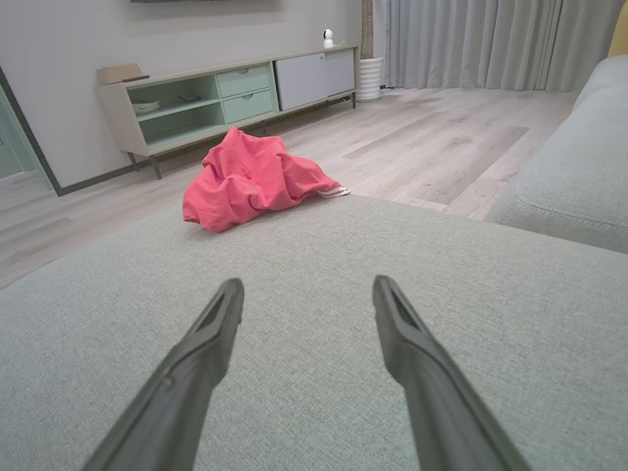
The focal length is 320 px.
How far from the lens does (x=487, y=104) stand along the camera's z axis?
8.717 feet

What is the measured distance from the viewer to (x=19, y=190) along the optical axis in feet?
6.643

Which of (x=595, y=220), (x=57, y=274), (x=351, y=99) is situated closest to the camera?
(x=57, y=274)

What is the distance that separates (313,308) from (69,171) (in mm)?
2156

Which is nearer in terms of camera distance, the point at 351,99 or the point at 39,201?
the point at 39,201

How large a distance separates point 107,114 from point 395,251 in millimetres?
2121

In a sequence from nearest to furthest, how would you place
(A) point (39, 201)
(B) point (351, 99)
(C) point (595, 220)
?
(C) point (595, 220) → (A) point (39, 201) → (B) point (351, 99)

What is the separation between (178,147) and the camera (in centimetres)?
186.7

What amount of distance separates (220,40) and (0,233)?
5.850ft

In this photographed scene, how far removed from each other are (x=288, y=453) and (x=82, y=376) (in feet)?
0.601

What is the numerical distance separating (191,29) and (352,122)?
4.138ft

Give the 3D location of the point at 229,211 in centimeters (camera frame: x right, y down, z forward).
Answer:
(-10.4, -2.9, 40.0)

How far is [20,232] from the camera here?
1.429 metres

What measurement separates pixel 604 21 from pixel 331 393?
3.680m

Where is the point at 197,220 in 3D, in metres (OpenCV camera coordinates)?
(-0.146, -0.018, 0.399)

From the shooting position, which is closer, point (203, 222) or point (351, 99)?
point (203, 222)

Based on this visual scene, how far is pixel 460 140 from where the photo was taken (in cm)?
189.1

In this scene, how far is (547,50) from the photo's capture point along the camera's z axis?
2836 mm

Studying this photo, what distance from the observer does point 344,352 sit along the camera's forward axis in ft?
0.709

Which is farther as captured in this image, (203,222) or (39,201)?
(39,201)

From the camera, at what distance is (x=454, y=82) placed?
11.261 feet

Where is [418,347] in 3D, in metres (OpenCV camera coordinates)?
(0.026, 0.027, 0.077)

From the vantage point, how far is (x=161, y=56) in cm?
203.5
